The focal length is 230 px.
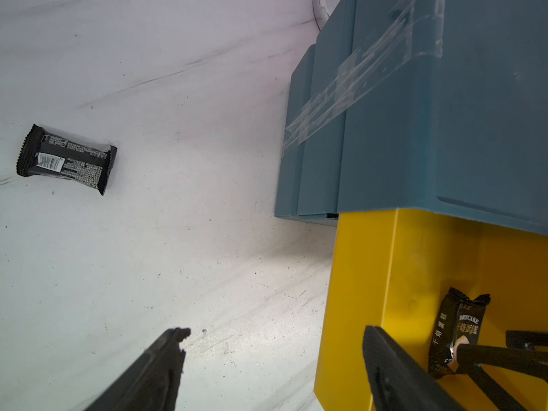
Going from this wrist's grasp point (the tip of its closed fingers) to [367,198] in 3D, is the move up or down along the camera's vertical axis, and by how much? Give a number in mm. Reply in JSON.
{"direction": "up", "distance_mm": 55}

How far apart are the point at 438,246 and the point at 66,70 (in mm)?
430

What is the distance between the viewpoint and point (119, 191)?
26.2cm

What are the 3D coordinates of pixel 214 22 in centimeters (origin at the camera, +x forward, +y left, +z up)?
(31.4, 8.3, 23.7)

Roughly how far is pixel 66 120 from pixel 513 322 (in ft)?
1.555

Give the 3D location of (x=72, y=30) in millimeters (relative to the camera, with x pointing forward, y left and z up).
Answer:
(254, 231, 188)

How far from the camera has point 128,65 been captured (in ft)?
0.895

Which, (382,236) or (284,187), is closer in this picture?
(382,236)

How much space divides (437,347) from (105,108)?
0.419 metres

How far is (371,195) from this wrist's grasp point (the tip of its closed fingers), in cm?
10.4

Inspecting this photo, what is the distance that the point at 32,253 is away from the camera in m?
0.231

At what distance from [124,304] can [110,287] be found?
0.025 metres

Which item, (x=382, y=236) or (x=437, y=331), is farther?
(x=437, y=331)

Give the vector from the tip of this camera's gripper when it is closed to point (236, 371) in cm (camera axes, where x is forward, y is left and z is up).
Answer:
(20.7, 4.7, -15.5)

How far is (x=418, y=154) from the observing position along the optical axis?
0.129m

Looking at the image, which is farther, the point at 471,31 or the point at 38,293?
the point at 38,293

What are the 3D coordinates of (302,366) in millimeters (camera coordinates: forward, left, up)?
(337, -41, -220)

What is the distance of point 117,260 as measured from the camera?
0.259 meters

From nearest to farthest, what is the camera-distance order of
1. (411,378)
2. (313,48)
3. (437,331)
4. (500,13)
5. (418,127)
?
(411,378), (418,127), (500,13), (437,331), (313,48)

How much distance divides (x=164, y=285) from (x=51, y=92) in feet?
0.782

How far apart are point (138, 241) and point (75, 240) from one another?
0.205 feet

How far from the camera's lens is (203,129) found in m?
0.301

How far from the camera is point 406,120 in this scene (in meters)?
0.137

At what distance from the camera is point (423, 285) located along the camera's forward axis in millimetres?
220

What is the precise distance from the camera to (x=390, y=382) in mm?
76

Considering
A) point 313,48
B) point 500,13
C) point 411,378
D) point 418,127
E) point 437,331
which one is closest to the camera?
point 411,378

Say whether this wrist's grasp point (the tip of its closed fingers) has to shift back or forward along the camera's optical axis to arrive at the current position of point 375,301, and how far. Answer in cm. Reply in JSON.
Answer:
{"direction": "forward", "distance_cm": 4.5}
